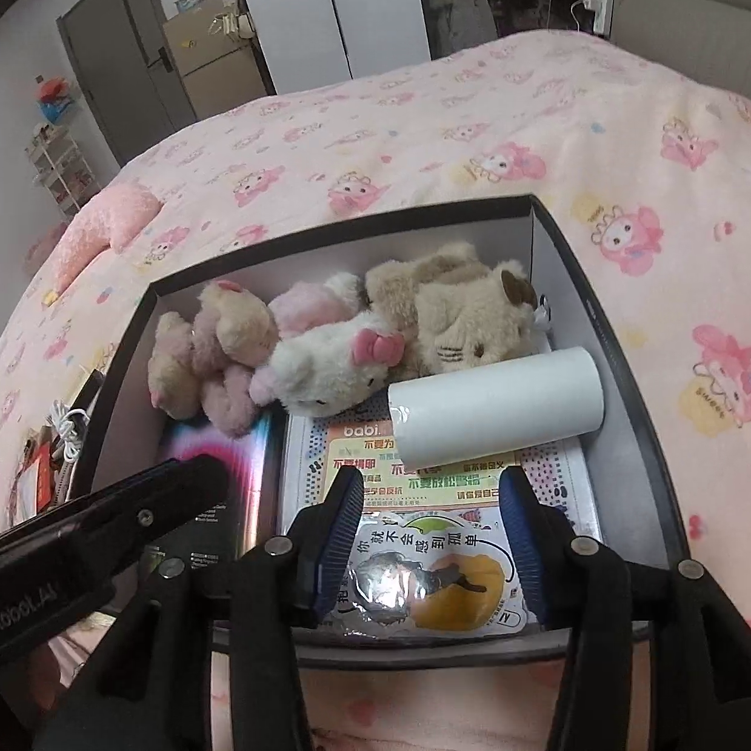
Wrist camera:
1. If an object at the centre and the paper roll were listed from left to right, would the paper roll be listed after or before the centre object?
after
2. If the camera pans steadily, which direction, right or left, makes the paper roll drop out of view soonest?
left
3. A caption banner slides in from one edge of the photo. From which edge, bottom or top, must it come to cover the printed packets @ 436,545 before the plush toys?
bottom
